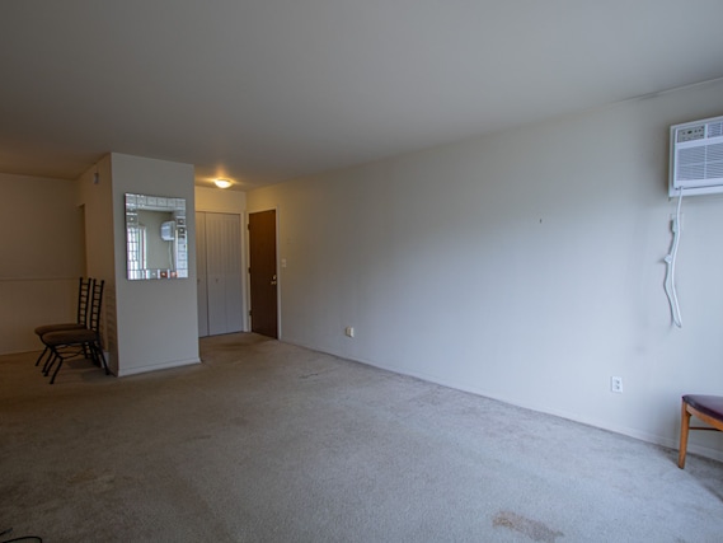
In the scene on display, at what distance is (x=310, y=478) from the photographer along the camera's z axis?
2.40 m

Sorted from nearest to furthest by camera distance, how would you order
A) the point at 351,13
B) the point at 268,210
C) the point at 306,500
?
the point at 351,13 < the point at 306,500 < the point at 268,210

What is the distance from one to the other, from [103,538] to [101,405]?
2060 millimetres

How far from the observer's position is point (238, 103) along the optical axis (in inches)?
117

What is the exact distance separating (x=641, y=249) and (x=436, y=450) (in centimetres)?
198

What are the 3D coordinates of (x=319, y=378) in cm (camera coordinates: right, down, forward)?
(-45, 115, 441)

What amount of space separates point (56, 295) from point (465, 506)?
641cm

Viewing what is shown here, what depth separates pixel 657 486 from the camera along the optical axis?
2244mm

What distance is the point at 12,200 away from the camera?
5.71 metres

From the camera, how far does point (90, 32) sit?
2063 mm

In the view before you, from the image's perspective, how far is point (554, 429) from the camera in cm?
299

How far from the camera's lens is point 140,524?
204cm

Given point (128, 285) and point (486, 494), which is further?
point (128, 285)

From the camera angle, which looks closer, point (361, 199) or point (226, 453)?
point (226, 453)

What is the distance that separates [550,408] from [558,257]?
123 centimetres

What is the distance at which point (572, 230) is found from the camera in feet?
10.2

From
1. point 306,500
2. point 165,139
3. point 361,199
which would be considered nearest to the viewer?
point 306,500

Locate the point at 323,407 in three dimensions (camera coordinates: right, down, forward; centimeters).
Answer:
(-32, 117, 354)

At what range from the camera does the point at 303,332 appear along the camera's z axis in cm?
593

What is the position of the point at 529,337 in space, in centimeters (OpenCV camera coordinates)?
(142, 56, 338)

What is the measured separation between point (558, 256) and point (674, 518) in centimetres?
181

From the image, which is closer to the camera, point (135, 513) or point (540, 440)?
point (135, 513)

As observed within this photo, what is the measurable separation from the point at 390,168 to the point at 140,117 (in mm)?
2404
